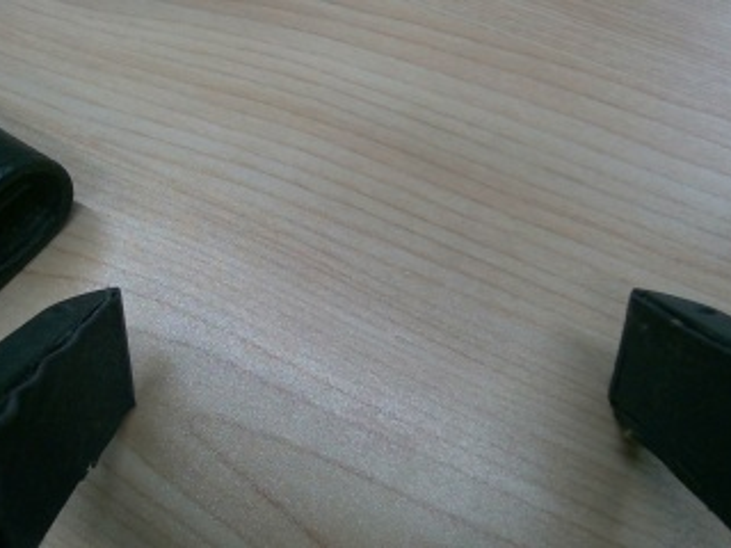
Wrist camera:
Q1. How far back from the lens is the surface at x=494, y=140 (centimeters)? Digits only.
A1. 12.7

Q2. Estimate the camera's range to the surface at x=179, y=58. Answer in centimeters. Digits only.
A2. 13.4

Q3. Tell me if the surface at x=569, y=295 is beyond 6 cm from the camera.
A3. yes

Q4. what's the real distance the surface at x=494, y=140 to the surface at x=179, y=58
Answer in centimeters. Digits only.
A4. 8.9

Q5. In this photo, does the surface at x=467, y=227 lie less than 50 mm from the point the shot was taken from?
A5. no

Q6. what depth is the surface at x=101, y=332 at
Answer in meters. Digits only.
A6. 0.073

